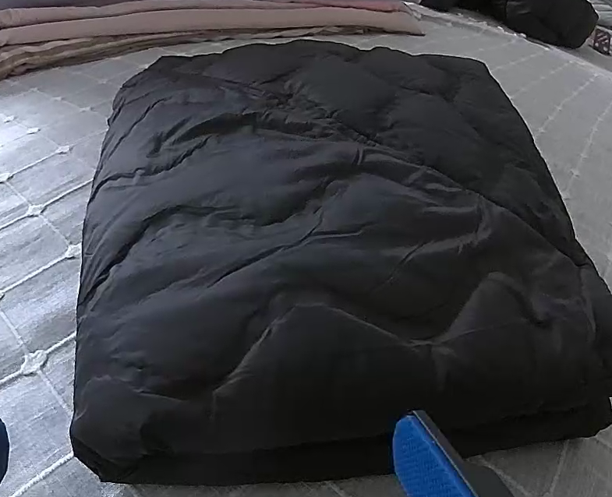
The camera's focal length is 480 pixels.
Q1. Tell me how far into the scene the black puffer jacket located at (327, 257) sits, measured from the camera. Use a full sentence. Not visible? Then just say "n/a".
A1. The distance from the camera to the black puffer jacket located at (327, 257) is 7.7 inches.

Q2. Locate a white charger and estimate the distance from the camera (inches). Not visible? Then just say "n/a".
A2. n/a

